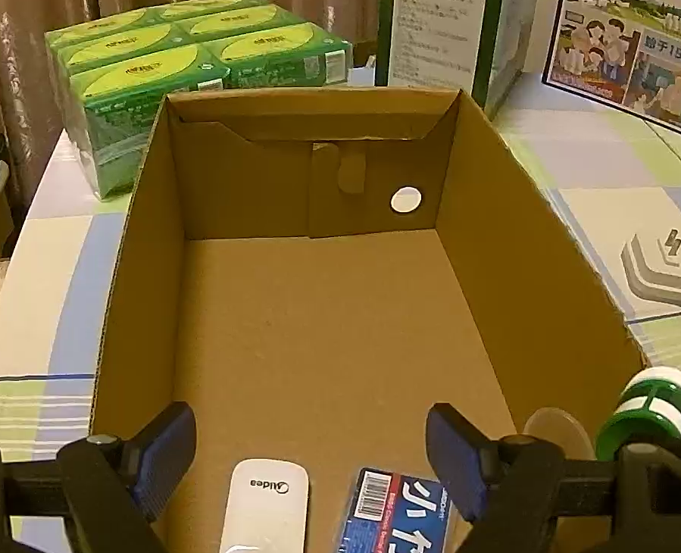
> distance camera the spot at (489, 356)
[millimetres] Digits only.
370
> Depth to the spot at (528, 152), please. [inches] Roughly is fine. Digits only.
23
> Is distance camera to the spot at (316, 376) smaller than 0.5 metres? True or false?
True.
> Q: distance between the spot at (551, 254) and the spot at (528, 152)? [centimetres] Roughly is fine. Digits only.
34
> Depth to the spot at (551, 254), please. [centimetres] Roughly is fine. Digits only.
28
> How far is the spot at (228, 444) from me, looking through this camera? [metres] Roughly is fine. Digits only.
0.31
